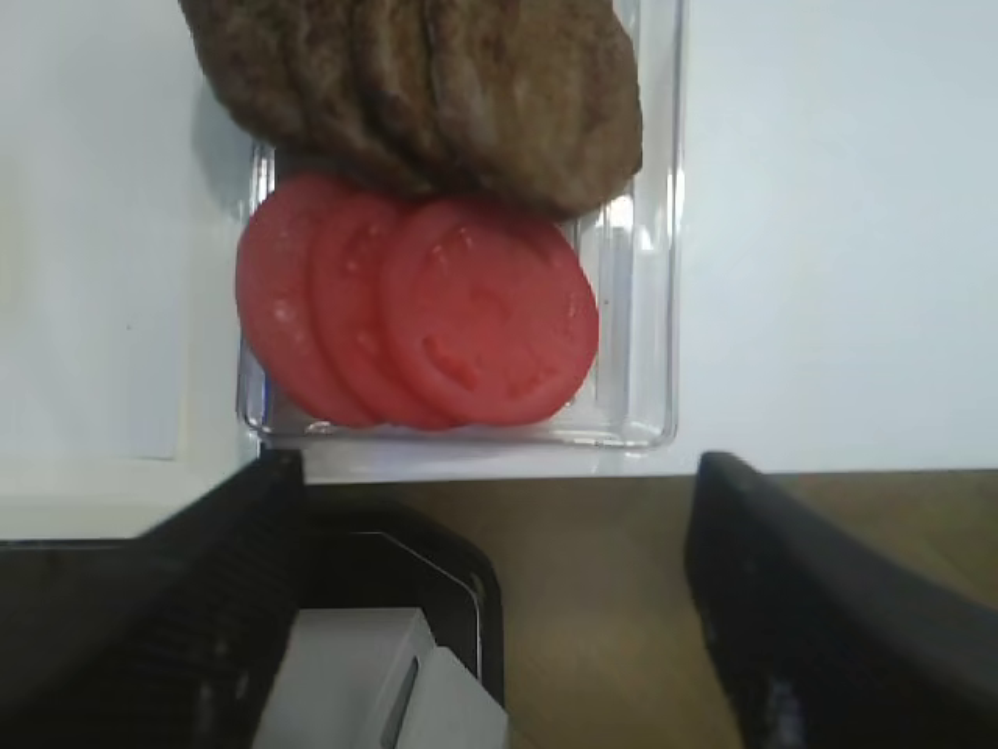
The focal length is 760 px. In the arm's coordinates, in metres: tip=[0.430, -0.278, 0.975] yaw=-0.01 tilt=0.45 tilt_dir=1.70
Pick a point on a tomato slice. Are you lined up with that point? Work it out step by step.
Tomato slice: at (490, 312)
Spot straight below the gripper: (527, 448)
Offset right in the image ~ -0.011 m
Offset up in the image ~ 0.046 m
Image right, in the arm's axes = (cos(yaw), sin(yaw)) = (cos(-0.01), sin(-0.01)) = (1.000, -0.010)
Image up, in the arm's axes = (-sin(yaw), cos(yaw)) = (0.010, 1.000)
Move = offset right * image right + offset up * image up = -0.011 * (1.000, -0.010) + 0.046 * (0.010, 1.000) = (-0.011, 0.046) m
New position = tip + move = (0.430, -0.278) + (-0.011, 0.046) = (0.419, -0.232) m
Length of the move = sqrt((-0.011)**2 + 0.046**2) = 0.047 m
Lined up (within 0.02 m)? 0.047 >= 0.02, so no
